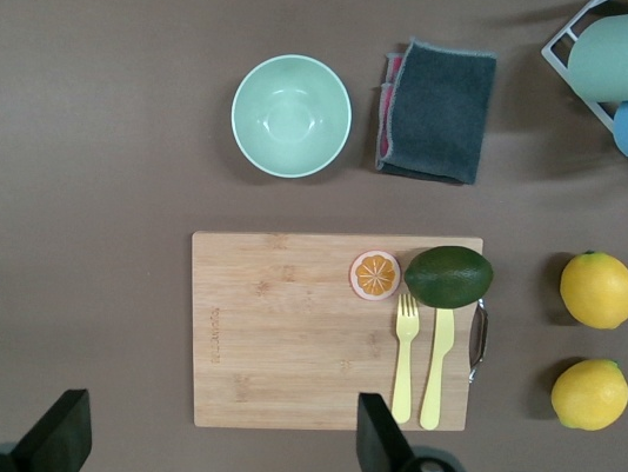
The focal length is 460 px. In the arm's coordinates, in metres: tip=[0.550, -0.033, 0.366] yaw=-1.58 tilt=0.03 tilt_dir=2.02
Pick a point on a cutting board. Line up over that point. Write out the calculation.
Cutting board: pixel (287, 343)
Where the gripper would land: (253, 251)
Offset right in the picture: about 0.038 m
Offset up in the picture: about -0.111 m
Picture right, in the arm's axes = (cos(yaw), sin(yaw)) = (cos(-1.58), sin(-1.58)) = (-0.009, -1.000)
Picture up, in the arm's axes = (-sin(yaw), cos(yaw)) = (1.000, -0.009)
Move = offset right * picture right + offset up * picture up = 0.038 * (-0.009, -1.000) + (-0.111) * (1.000, -0.009) = (-0.111, -0.037) m
New position = tip + move = (0.550, -0.033) + (-0.111, -0.037) = (0.439, -0.070) m
Distance to move = sqrt((-0.111)^2 + (-0.037)^2) = 0.117 m
Already lined up (within 0.02 m)? 0.117 >= 0.02, so no
